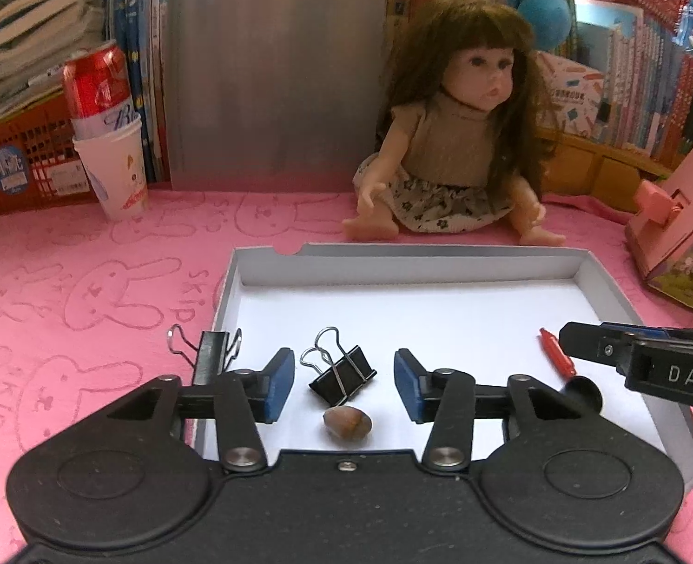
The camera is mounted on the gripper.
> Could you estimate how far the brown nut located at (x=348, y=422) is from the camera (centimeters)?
15.9 cm
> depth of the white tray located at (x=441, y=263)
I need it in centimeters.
24.6 cm
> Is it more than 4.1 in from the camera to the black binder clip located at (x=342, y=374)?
yes
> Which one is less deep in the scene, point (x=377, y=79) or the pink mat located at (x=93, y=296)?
the pink mat located at (x=93, y=296)
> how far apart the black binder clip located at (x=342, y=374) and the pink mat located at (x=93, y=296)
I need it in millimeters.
210 mm
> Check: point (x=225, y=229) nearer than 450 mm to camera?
yes
